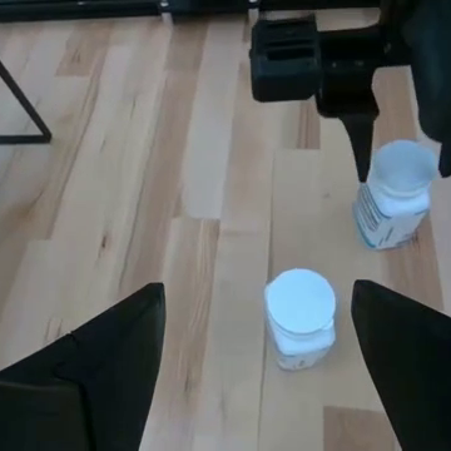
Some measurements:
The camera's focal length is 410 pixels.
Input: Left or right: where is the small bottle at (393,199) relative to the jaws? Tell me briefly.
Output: Right, no doubt.
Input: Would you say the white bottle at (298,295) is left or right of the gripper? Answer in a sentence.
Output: It's right for the white bottle at (298,295).
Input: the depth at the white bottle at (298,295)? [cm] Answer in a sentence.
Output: I'd estimate 23.6 centimeters.
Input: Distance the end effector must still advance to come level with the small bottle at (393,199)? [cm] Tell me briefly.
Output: Roughly 17.5 centimeters.
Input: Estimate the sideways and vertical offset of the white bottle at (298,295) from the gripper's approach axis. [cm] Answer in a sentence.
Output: Move 3.5 centimeters to the right and 6.1 centimeters down.
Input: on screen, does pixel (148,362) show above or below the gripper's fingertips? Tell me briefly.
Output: Pixel (148,362) appears below the gripper's fingertips in the picture.
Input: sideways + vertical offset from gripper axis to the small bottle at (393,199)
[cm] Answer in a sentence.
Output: The in-plane displacement from the gripper axis to the small bottle at (393,199) amounts to 10.9 centimeters to the right and 2.0 centimeters down.
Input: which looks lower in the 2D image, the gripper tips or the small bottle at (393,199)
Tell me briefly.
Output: The gripper tips are lower in the 2D image.
